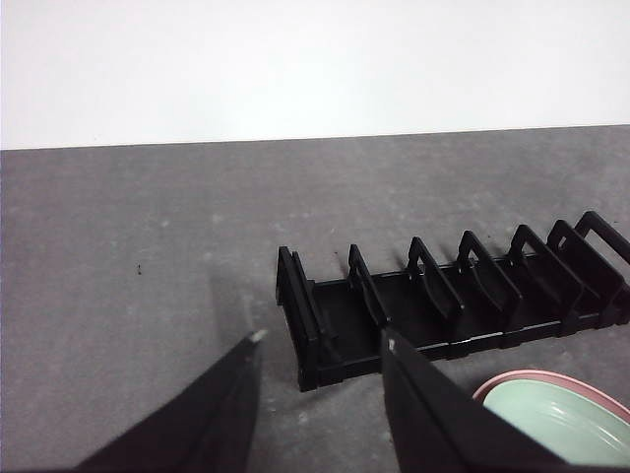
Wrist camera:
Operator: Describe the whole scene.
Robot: A black slotted rack stands on a dark grey surface, with a plain white area beyond it. At the bottom right, a pale green round dish sits on top of a pink one, both partly cut off by the edge. Dark, blurry gripper fingers reach in from the bottom of the view.
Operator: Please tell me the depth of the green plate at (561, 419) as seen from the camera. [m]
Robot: 0.426 metres
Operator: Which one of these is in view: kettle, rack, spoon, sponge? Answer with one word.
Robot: Rack
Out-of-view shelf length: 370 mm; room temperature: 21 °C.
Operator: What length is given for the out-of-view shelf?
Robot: The shelf's length is given as 370 mm.
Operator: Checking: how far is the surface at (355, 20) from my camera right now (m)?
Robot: 0.684 metres
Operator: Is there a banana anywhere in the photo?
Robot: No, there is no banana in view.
